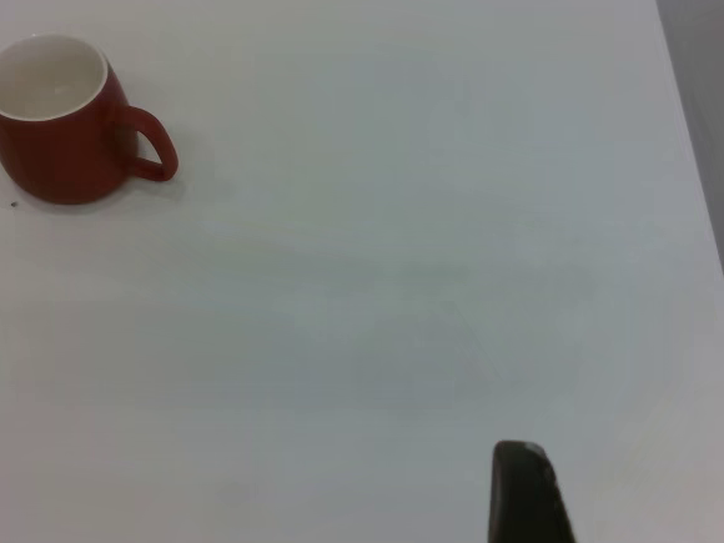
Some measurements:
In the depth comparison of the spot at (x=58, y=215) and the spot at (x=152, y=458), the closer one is the spot at (x=152, y=458).
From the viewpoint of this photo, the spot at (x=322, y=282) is 531 millimetres away.
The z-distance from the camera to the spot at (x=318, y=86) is 625 millimetres.
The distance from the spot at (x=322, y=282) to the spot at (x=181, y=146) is 160 millimetres.
